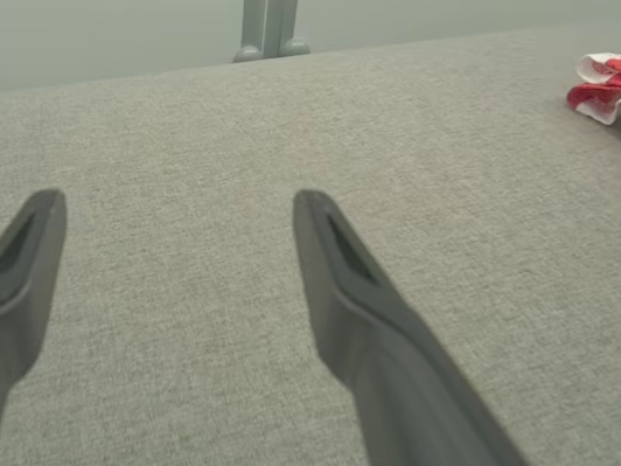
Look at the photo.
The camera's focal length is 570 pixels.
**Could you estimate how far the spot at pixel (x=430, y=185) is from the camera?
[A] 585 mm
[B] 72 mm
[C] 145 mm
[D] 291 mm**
D

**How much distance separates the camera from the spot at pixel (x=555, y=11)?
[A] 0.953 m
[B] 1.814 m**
A

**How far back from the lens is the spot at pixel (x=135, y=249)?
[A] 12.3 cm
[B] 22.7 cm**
B

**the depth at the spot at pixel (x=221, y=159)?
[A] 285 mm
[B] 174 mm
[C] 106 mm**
A

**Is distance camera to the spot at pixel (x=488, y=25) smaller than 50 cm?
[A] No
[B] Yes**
A

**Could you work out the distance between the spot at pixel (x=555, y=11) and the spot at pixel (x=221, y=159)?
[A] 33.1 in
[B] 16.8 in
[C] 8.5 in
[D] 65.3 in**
A

